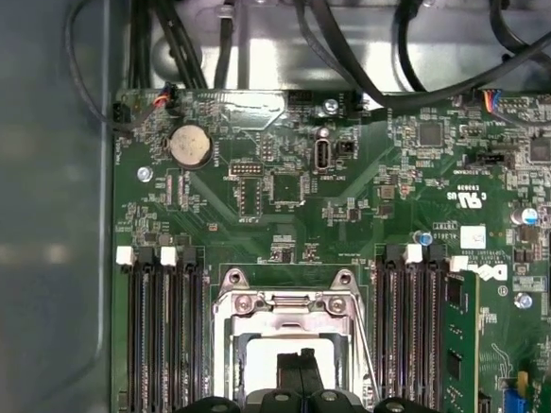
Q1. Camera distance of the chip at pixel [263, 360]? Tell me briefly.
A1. Estimated at 17.9 centimetres.

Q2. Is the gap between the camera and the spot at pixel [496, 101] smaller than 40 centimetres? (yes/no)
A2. Yes

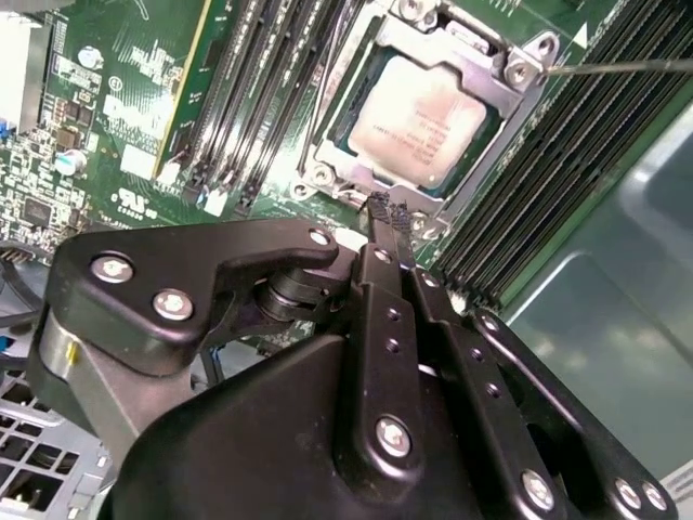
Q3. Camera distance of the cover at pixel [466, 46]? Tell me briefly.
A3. Estimated at 15.1 centimetres.

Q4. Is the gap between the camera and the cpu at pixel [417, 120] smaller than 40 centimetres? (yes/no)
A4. Yes

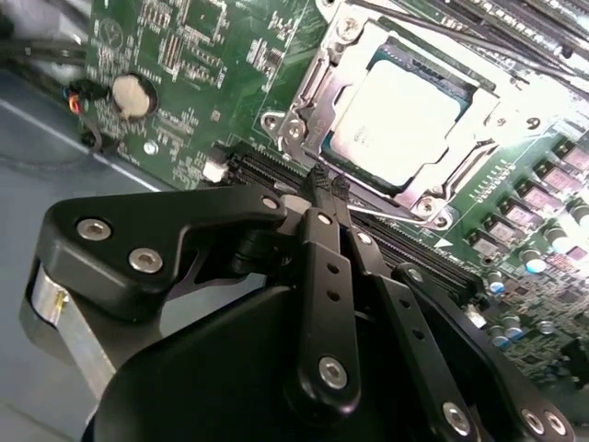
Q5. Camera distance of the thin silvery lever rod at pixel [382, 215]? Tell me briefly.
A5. Estimated at 17.9 centimetres.

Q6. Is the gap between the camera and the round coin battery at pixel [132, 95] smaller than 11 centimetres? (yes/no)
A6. No

